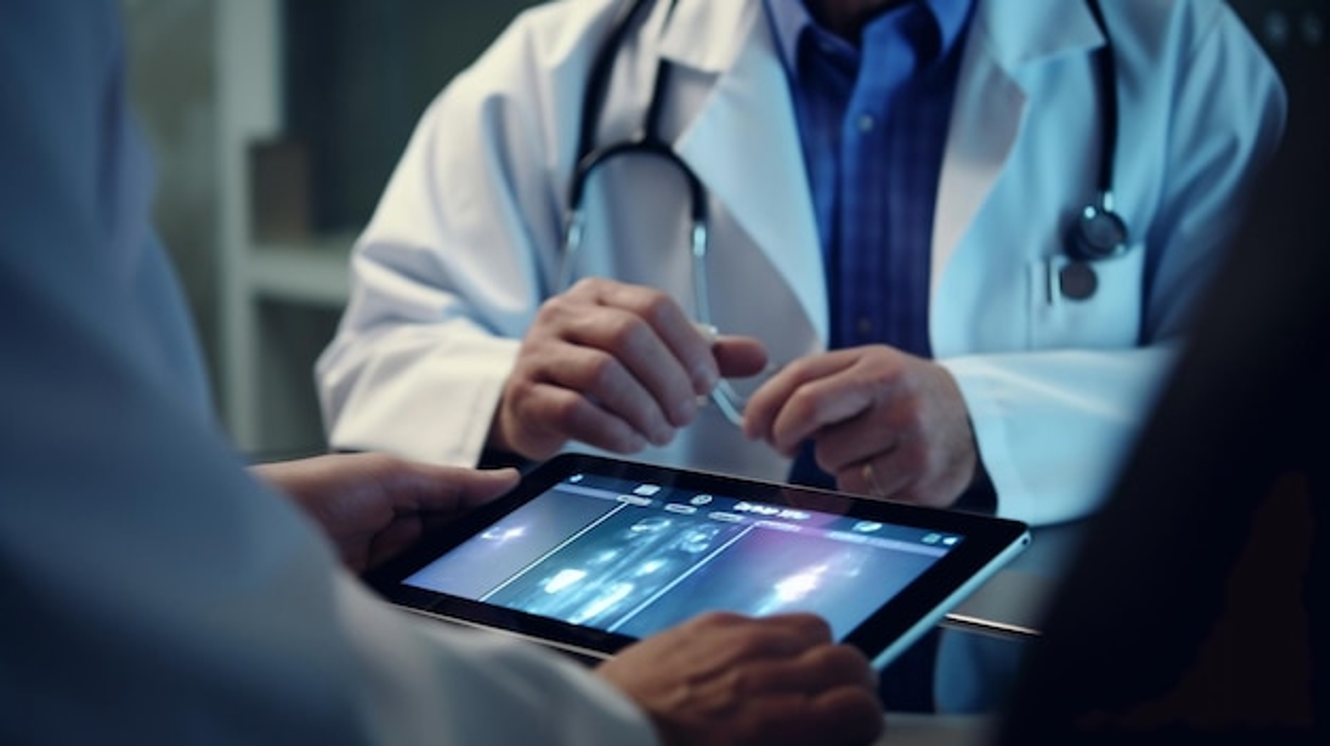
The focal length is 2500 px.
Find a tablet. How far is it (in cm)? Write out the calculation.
Pixel: (691, 557)
Opposite edges: (366, 577), (1029, 538)
Span in pixels = √((1029 - 366)² + (577 - 538)²) = 664 px
Physical span ≈ 25.0 cm
Distance from the camera = focal length × physical span / span in pixels = 2500 × 25.0 / 664 = 94.1 cm
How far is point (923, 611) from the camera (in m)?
0.876
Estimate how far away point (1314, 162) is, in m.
0.653
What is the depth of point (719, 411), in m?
1.363
